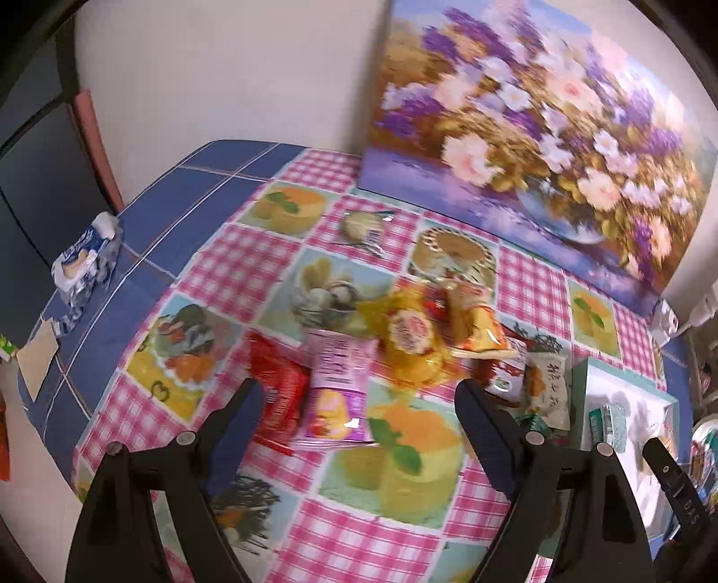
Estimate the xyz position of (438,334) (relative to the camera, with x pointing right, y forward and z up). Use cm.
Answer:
(6.8, 22.8, -2.2)

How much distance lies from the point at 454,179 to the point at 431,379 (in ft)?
0.920

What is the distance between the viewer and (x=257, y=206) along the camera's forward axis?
37.6cm

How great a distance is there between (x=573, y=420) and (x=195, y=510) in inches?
13.00

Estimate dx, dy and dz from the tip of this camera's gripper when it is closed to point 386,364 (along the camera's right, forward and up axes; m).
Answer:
(0.027, 0.128, -0.019)

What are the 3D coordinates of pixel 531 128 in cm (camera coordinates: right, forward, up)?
(22.9, 25.2, 23.9)

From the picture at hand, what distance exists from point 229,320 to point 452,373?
9.31 inches

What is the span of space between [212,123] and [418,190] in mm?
547

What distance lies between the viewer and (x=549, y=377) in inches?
9.16

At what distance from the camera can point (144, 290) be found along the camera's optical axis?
0.284 m

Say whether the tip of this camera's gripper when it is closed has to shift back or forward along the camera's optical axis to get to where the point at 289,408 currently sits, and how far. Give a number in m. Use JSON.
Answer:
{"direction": "forward", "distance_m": 0.061}

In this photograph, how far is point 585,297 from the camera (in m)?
0.323

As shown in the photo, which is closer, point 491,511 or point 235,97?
point 491,511

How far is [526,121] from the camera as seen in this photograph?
24.9 centimetres

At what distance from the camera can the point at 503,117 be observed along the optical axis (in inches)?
10.27

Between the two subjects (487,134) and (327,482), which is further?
(487,134)

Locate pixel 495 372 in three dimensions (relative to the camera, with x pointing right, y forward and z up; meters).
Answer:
(0.128, 0.230, -0.061)

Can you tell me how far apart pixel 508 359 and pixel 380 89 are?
15.00 inches

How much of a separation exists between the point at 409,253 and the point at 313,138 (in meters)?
0.344

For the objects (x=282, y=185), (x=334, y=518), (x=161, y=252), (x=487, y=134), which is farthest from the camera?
(x=282, y=185)

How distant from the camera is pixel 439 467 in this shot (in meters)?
0.205

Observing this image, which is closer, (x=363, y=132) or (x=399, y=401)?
(x=399, y=401)

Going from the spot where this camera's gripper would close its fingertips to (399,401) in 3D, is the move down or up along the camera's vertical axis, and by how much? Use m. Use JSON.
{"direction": "down", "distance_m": 0.050}

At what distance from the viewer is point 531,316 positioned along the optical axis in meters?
0.296

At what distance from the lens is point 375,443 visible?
0.217m

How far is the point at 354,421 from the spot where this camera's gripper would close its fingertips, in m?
0.083

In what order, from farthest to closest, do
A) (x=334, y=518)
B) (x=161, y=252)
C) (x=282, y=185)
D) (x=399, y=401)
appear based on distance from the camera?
(x=282, y=185), (x=161, y=252), (x=399, y=401), (x=334, y=518)
